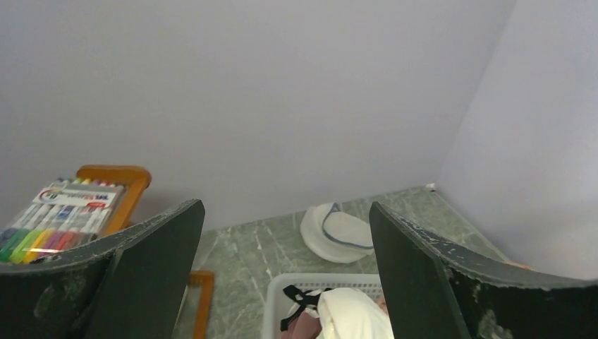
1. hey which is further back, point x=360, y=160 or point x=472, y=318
point x=360, y=160
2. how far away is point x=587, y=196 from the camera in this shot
655 mm
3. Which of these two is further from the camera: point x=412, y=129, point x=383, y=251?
point x=412, y=129
